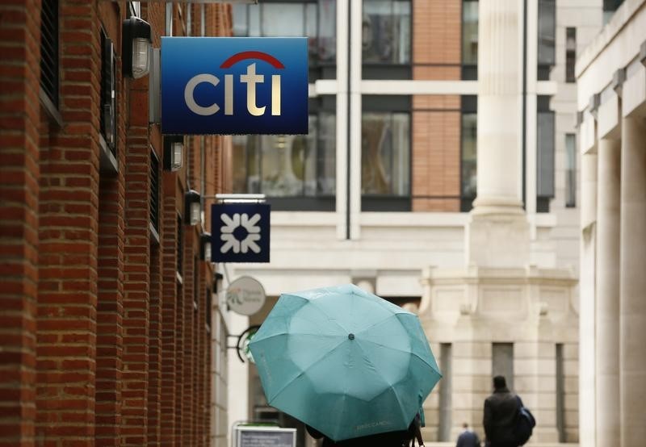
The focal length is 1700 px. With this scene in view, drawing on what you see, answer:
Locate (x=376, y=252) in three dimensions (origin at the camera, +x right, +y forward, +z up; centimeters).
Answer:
(174, 5494, -93)

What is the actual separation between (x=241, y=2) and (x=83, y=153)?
1426 mm

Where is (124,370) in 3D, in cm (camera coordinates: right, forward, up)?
(-176, 1505, -131)

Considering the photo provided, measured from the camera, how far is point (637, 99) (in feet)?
82.8

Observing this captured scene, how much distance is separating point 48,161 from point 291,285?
1756 inches

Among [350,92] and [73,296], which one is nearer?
[73,296]

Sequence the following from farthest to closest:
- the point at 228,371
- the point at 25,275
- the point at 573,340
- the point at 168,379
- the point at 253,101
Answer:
the point at 228,371
the point at 573,340
the point at 168,379
the point at 253,101
the point at 25,275

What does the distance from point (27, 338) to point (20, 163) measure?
830 mm

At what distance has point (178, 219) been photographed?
2086 centimetres

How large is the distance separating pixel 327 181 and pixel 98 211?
4383 cm

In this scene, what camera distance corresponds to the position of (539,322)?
3634cm

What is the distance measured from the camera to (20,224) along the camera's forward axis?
7910 mm

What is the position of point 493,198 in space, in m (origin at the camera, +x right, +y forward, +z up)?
(3.98, 39.59, 0.59)

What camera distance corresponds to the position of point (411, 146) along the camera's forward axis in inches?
2196

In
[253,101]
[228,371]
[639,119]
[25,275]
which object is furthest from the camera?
[228,371]

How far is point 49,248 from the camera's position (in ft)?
34.4

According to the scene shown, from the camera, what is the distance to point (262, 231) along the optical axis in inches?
1060

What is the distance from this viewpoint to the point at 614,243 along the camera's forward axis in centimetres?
2938

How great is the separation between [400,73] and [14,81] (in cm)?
4828

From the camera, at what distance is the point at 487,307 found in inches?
1442

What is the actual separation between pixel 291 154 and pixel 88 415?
4608 cm

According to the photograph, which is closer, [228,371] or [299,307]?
[299,307]

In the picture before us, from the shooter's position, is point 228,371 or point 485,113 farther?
point 228,371
